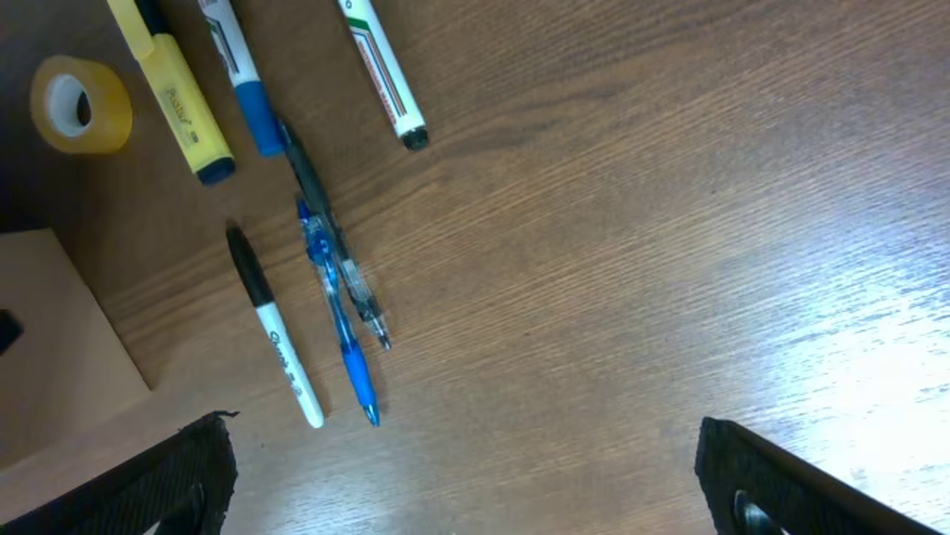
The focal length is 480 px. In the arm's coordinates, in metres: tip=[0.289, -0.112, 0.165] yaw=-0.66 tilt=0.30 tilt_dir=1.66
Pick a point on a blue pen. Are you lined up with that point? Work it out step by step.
Blue pen: at (312, 222)
Where the gripper would land: (539, 265)
Offset right in the picture ≈ -0.130 m
Offset up in the picture ≈ 0.021 m
Picture right, in the arm's axes = (cos(yaw), sin(yaw)) = (cos(-0.66), sin(-0.66)) = (0.790, -0.613)
Picture up, in the arm's axes = (-sin(yaw), cos(yaw)) = (0.613, 0.790)
Move = offset right × picture right + offset up × picture up = -0.130 × (0.790, -0.613) + 0.021 × (0.613, 0.790) = (-0.090, 0.096) m
New position = tip + move = (0.289, -0.112) + (-0.090, 0.096) = (0.199, -0.016) m
Length of the move = √((-0.090)² + 0.096²) = 0.132 m
Lined up (within 0.02 m)? 0.132 ≥ 0.02, so no
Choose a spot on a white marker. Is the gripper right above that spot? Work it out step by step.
White marker: at (242, 253)
Where the gripper would land: (539, 265)
Offset right in the picture ≈ -0.181 m
Offset up in the picture ≈ 0.000 m
Picture right, in the arm's axes = (cos(yaw), sin(yaw)) = (cos(-0.66), sin(-0.66)) = (0.790, -0.613)
Picture up, in the arm's axes = (-sin(yaw), cos(yaw)) = (0.613, 0.790)
Move = offset right × picture right + offset up × picture up = -0.181 × (0.790, -0.613) + 0.000 × (0.613, 0.790) = (-0.143, 0.111) m
New position = tip + move = (0.289, -0.112) + (-0.143, 0.111) = (0.146, -0.001) m
Length of the move = √((-0.143)² + 0.111²) = 0.181 m
Lined up (within 0.02 m)? 0.181 ≥ 0.02, so no
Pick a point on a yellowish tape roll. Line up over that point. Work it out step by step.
Yellowish tape roll: at (80, 109)
Where the gripper would land: (539, 265)
Offset right in the picture ≈ -0.285 m
Offset up in the picture ≈ 0.087 m
Picture right, in the arm's axes = (cos(yaw), sin(yaw)) = (cos(-0.66), sin(-0.66)) = (0.790, -0.613)
Picture up, in the arm's axes = (-sin(yaw), cos(yaw)) = (0.613, 0.790)
Move = offset right × picture right + offset up × picture up = -0.285 × (0.790, -0.613) + 0.087 × (0.613, 0.790) = (-0.172, 0.243) m
New position = tip + move = (0.289, -0.112) + (-0.172, 0.243) = (0.117, 0.131) m
Length of the move = √((-0.172)² + 0.243²) = 0.298 m
Lined up to begin with (within 0.02 m)? 0.298 ≥ 0.02, so no
